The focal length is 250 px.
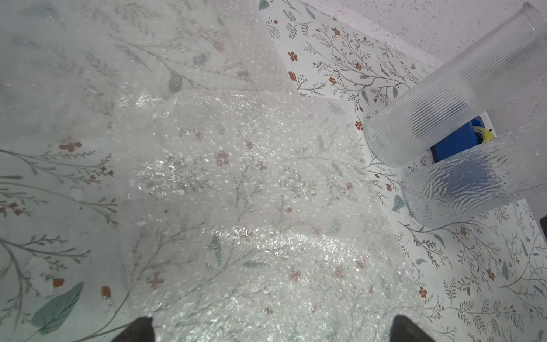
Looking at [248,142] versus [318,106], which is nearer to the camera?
[248,142]

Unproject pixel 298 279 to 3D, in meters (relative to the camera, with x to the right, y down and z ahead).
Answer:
(0.024, 0.099, 0.232)

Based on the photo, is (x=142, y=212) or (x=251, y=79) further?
(x=251, y=79)

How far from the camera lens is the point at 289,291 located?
224mm

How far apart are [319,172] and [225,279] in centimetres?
15.7

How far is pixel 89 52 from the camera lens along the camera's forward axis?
24.3 centimetres

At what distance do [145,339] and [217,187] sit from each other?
160mm

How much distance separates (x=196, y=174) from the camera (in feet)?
0.775

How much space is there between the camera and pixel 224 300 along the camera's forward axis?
0.201 meters

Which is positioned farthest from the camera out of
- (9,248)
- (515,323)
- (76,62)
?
(515,323)

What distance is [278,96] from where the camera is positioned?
0.321 m

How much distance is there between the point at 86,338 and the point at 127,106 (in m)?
0.177

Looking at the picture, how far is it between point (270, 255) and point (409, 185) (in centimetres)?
24.4

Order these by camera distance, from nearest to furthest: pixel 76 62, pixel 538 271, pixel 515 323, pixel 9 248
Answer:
pixel 9 248 < pixel 76 62 < pixel 515 323 < pixel 538 271

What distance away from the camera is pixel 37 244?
0.562 feet

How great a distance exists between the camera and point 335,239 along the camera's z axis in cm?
26.6

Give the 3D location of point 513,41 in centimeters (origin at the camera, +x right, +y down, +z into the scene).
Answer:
(23.5, -11.8, 24.4)

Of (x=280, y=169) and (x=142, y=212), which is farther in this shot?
(x=280, y=169)

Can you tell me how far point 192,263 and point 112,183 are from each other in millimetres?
89

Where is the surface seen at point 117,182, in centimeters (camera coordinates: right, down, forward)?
(-12.8, 0.9, 20.8)

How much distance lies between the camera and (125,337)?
7.8cm

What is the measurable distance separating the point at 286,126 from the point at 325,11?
27.0 cm

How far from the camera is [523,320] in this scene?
13.46 inches
